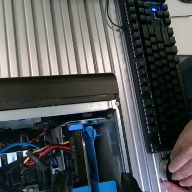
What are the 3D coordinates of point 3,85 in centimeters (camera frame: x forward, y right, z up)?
(20.2, -9.7, 1.1)

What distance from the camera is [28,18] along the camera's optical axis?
409 mm

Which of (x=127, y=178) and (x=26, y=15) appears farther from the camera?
(x=26, y=15)

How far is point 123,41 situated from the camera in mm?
488

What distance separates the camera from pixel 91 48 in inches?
17.85

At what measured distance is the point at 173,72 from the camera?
478mm

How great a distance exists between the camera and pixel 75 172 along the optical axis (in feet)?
0.745

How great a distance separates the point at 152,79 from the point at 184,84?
0.286 feet

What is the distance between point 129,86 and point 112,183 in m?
0.266

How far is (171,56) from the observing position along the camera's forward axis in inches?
19.14

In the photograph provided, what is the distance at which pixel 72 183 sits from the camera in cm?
22.3

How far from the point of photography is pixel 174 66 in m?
0.483

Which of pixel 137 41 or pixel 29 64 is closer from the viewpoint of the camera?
pixel 29 64

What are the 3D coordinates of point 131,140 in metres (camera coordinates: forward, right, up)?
(0.436, 0.075, -0.096)

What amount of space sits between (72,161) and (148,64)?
307mm

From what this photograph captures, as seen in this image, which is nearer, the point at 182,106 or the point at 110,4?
the point at 182,106

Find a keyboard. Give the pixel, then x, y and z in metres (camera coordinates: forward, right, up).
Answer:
(150, 54), at (0.465, 0.121, 0.092)

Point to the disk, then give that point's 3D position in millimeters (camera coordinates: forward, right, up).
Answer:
(79, 157), at (232, -20, -72)

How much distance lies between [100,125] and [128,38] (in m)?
0.262
